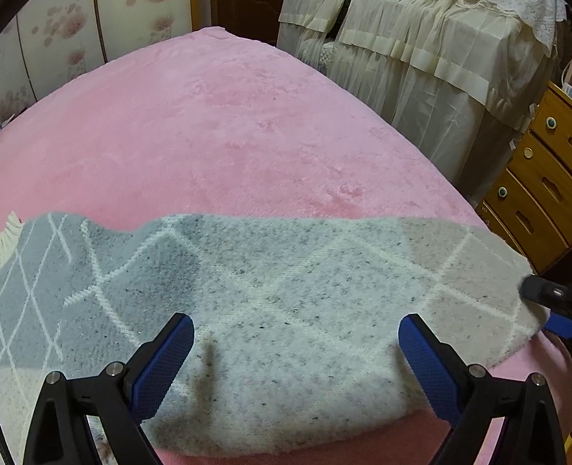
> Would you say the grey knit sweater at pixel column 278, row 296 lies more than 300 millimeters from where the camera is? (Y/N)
N
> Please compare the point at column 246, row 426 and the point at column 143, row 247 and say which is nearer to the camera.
the point at column 246, row 426
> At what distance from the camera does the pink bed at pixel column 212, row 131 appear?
262 millimeters
